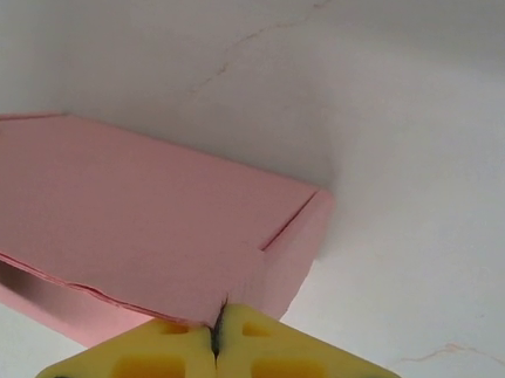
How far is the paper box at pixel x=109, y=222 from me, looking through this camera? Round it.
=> About 12 cm.
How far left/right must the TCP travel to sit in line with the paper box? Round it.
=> Estimate: 3 cm left.
